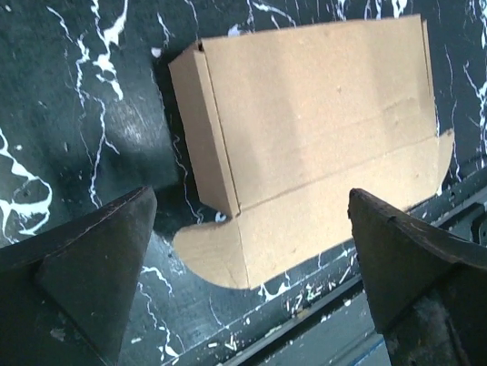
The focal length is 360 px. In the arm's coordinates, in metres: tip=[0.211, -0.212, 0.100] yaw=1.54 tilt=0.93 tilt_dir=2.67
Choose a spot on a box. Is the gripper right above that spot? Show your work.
Box: at (303, 115)
Going straight down, the gripper lands at: (179, 173)
Error right in the picture ≈ 0.059 m
Error up in the picture ≈ 0.037 m
Picture right, in the arm's axes = (cos(yaw), sin(yaw)) = (cos(1.54), sin(1.54)) = (0.031, 1.000)
Picture up, in the arm's axes = (-sin(yaw), cos(yaw)) = (-1.000, 0.031)
Move = error right × picture right + error up × picture up = 0.059 × (0.031, 1.000) + 0.037 × (-1.000, 0.031) = (-0.035, 0.060) m
Goal = tip + move = (0.211, -0.212) + (-0.035, 0.060) = (0.176, -0.152) m
Distance to move = √((-0.035)² + 0.060²) = 0.069 m
Lined up (within 0.02 m)? 0.069 ≥ 0.02, so no
